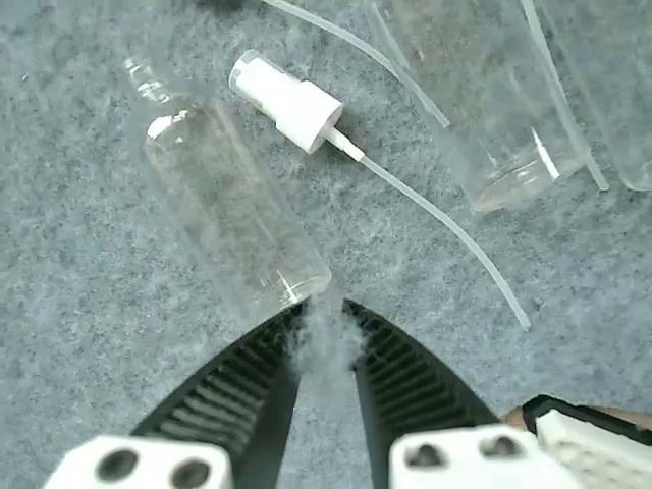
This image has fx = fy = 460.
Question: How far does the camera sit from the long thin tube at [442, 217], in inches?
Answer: 7.5

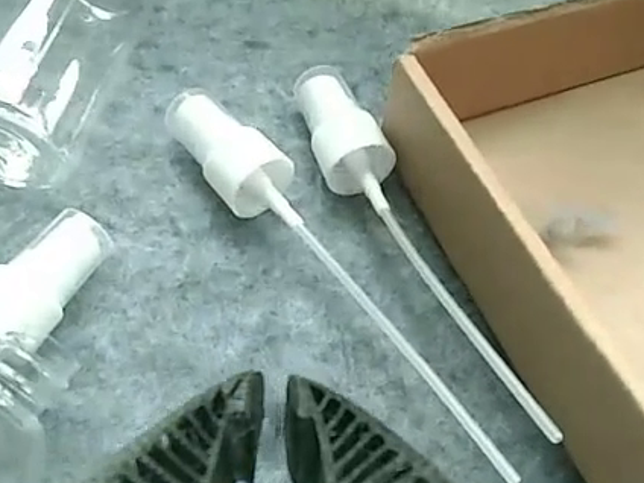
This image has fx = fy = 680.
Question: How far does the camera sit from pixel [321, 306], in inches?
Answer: 7.7

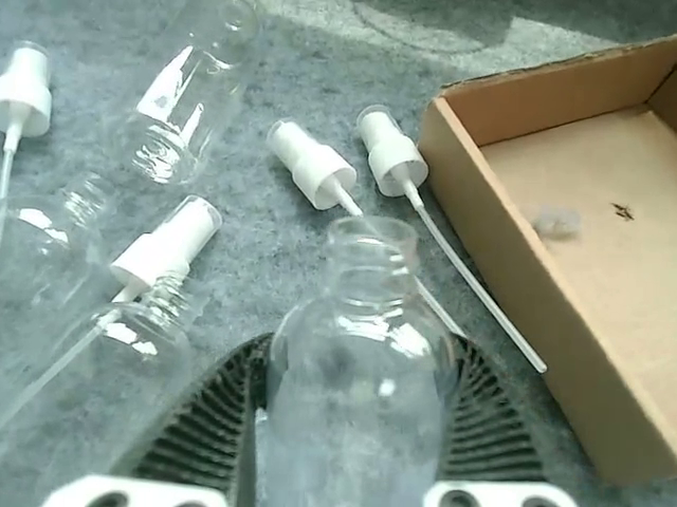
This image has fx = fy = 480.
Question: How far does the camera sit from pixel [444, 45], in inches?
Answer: 10.7

